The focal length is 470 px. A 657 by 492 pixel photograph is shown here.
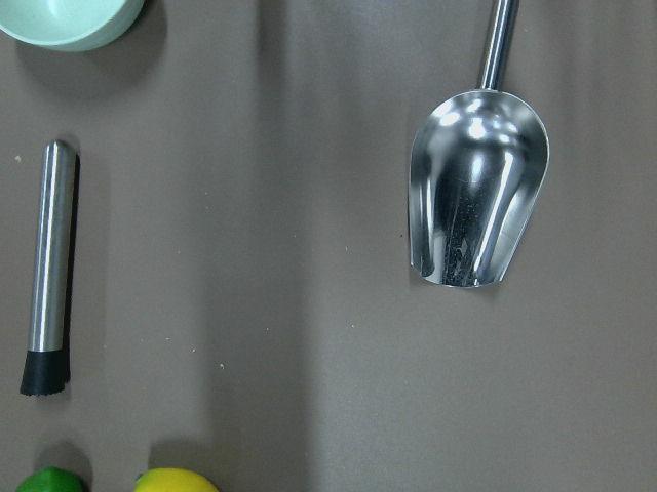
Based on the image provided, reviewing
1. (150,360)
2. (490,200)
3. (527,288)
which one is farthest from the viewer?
(150,360)

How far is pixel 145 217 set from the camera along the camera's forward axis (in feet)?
1.304

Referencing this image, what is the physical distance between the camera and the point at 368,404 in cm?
38.1

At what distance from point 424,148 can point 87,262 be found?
0.292 m

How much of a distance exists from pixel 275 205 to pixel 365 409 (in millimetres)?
181

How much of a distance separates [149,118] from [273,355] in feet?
0.732

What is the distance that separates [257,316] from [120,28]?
251 mm

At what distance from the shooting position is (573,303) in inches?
14.52

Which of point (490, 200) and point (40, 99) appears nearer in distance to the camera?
point (490, 200)

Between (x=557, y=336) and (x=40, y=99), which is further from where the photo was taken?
(x=40, y=99)

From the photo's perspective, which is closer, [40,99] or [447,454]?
[447,454]

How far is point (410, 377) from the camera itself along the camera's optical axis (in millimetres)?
379

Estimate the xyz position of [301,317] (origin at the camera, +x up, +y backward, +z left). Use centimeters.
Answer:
(-5.9, -38.6, 2.3)

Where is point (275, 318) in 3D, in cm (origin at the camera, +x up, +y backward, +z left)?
(-6.0, -38.8, 4.4)

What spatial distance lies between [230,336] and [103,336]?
10.9 centimetres

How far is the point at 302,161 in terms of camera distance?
1.270 feet

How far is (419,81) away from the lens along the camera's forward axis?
38.0cm

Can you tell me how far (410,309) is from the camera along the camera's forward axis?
0.379 m

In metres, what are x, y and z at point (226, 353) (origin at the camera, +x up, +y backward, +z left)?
(-0.090, -0.391, 0.085)

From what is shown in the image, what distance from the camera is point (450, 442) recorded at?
1.233 feet

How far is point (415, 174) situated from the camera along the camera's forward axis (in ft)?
1.152

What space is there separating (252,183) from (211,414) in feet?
0.634

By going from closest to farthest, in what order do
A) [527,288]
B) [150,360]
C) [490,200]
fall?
[490,200], [527,288], [150,360]
